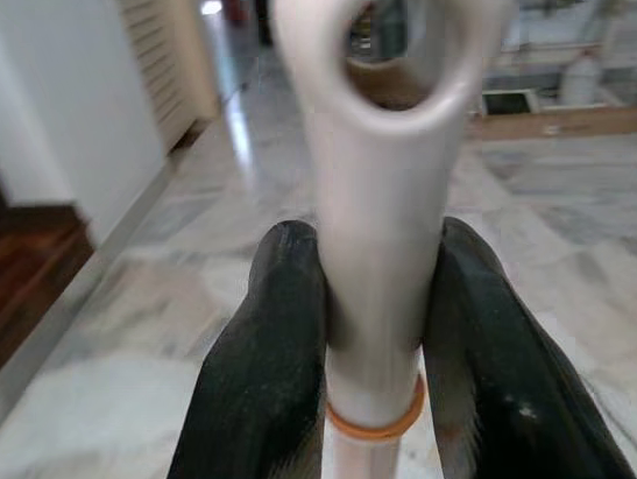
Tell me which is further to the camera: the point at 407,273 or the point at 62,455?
the point at 62,455

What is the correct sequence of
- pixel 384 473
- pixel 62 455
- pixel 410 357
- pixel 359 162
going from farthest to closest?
1. pixel 62 455
2. pixel 384 473
3. pixel 410 357
4. pixel 359 162

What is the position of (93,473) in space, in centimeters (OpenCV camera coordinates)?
(-41.8, 43.6, 91.7)

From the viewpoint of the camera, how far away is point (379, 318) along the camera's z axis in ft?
0.272

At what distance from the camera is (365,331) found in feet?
0.279

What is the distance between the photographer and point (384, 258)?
7.4 cm

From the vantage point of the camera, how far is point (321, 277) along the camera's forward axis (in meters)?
0.081

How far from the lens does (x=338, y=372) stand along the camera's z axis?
3.74 inches

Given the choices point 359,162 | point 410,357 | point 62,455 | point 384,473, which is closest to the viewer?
point 359,162

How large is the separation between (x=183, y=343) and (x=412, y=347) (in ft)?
3.720

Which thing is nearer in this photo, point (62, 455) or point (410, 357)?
point (410, 357)

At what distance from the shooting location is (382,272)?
76mm

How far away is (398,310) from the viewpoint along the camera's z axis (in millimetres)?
82

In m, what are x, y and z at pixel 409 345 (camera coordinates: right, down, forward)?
(0.017, 0.020, 0.091)

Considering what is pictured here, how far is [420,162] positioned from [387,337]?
0.120 ft

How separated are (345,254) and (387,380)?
0.034 meters

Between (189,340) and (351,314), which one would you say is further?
(189,340)

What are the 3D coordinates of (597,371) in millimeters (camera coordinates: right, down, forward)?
(567, 267, 948)

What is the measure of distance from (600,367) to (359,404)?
1.049 m

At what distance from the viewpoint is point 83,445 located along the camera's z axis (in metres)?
0.962

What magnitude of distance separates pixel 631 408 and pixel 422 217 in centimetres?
105.3

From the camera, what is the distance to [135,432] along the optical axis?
97.0cm

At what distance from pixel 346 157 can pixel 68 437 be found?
112.3 centimetres
